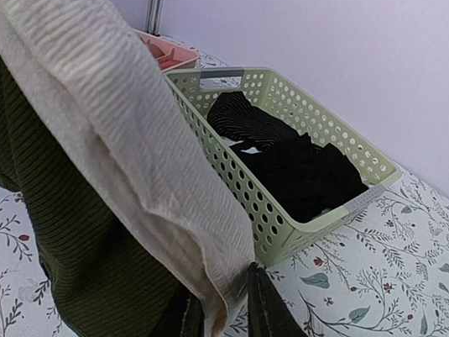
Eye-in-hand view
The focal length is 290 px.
**Could you tell me how far to the left or right the dark cloth at (237, 120) is from the fingers?**
right by 0.024 m

**How far forward of the tool tip is the dark cloth at (237, 120), along the tool axis?**
around 0.315 m

